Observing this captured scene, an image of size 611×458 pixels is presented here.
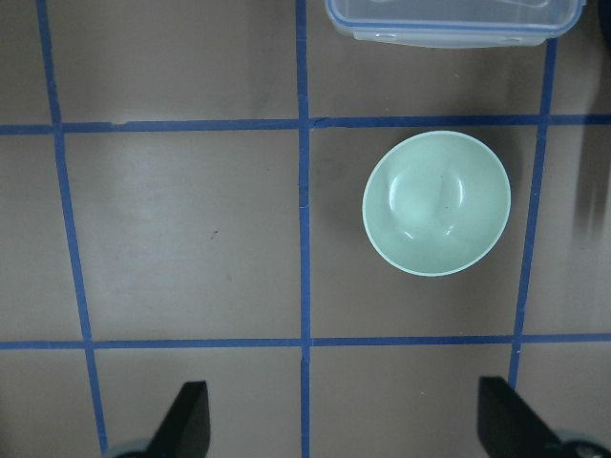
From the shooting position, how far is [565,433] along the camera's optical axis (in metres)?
0.529

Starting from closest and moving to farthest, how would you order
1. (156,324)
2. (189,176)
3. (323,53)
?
1. (323,53)
2. (189,176)
3. (156,324)

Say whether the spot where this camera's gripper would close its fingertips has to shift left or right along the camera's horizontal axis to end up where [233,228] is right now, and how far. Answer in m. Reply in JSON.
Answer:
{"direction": "left", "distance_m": 0.090}

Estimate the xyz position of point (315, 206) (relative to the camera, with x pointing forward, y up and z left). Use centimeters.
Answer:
(46.2, 2.3, -0.8)

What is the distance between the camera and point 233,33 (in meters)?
0.421

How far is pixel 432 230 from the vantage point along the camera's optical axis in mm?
460

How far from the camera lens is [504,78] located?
431 mm

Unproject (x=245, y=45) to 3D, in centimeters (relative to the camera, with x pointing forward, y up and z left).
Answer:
(42.3, 17.5, 5.9)

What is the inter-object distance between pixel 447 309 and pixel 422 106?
0.220 m

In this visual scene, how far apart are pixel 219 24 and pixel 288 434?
0.456 m

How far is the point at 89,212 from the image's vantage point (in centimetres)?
46.3

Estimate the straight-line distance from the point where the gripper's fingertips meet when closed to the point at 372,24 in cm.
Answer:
28.8

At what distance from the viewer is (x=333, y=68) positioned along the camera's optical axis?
0.428 m

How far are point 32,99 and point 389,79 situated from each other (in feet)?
1.147

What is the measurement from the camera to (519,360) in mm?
505

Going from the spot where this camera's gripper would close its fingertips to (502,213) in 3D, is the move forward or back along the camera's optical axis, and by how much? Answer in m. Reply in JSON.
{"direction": "forward", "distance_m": 0.251}

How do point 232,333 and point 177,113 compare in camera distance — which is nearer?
point 177,113

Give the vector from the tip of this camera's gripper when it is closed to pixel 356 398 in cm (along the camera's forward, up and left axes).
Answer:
(35.7, -14.0, -4.5)

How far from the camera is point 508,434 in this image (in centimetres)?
12.4

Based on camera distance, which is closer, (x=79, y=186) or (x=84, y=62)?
(x=84, y=62)

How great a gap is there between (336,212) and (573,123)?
9.90 inches

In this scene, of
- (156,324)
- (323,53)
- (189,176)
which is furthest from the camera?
(156,324)

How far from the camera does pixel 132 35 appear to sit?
0.421 metres

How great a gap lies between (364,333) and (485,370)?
0.148 metres

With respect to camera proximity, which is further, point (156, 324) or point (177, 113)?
point (156, 324)

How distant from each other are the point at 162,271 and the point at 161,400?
16.0 centimetres

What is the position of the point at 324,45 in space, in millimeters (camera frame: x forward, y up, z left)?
(423, 175, -16)
